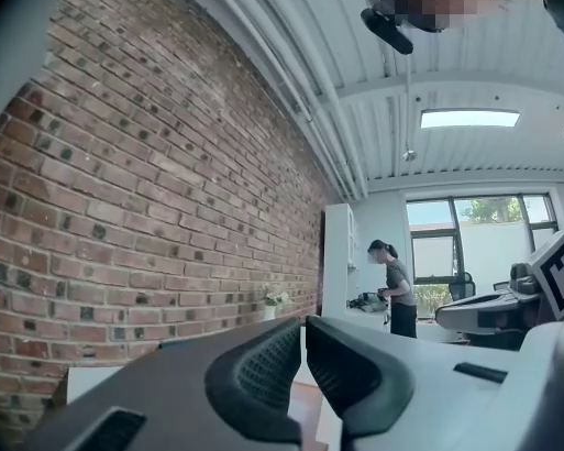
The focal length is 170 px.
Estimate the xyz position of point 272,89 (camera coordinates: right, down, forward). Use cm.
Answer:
(-11.4, -118.7, 125.2)

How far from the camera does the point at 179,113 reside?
60.5 centimetres

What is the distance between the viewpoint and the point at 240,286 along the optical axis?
83.0 centimetres

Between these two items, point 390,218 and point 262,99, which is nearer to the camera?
point 262,99

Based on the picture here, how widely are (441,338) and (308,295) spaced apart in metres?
2.695

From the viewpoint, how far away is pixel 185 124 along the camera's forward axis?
0.632 m

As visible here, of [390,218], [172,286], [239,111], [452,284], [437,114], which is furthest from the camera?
[390,218]

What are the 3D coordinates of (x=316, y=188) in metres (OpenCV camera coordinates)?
(0.393, -0.436, 1.904)

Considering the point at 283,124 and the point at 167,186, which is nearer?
the point at 167,186

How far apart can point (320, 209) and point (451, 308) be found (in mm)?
1884

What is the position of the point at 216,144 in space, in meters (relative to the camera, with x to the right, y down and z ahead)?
(-0.332, -0.401, 0.776)

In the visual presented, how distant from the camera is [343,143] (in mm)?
2044

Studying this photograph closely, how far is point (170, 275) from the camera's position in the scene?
551mm

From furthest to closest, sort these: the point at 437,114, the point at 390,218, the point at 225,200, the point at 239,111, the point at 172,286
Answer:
the point at 390,218
the point at 437,114
the point at 239,111
the point at 225,200
the point at 172,286

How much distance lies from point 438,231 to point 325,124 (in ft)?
9.501

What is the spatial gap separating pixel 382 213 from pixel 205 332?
3.191 meters

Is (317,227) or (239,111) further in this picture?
(317,227)

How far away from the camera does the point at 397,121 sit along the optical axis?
65.69 inches

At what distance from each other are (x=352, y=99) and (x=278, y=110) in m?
0.819

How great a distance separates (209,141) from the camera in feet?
2.435

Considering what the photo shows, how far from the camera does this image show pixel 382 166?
8.488ft

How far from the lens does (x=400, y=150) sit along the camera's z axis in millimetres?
2093

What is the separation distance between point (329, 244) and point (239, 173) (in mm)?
1255
